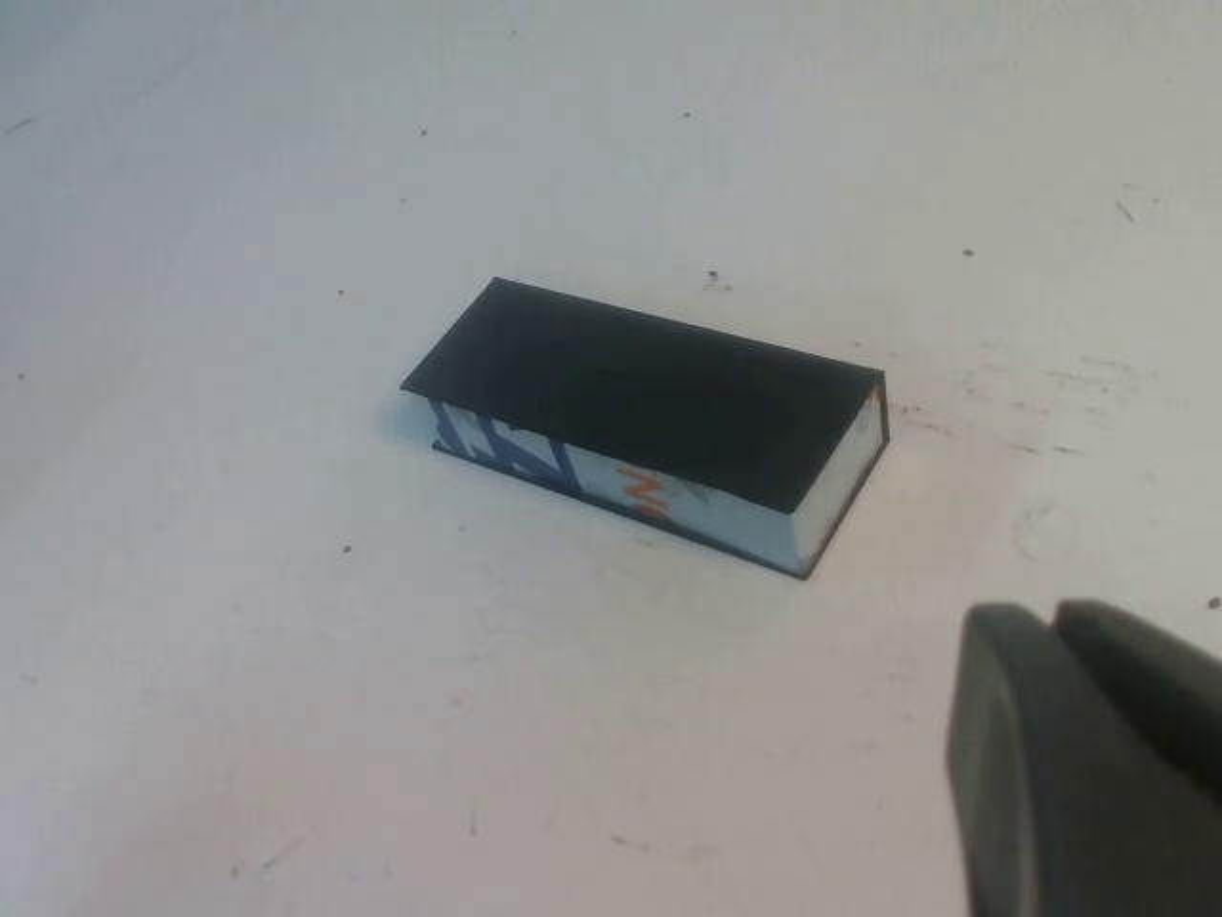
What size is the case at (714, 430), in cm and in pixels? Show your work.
Physical size ~ 18.0 cm
Edge pixels: (444, 336), (864, 483)
Size in the image = sqrt((864 - 444)**2 + (483 - 336)**2) = 445 px
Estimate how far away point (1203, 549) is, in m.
0.379
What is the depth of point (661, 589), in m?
0.418
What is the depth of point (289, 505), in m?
0.502
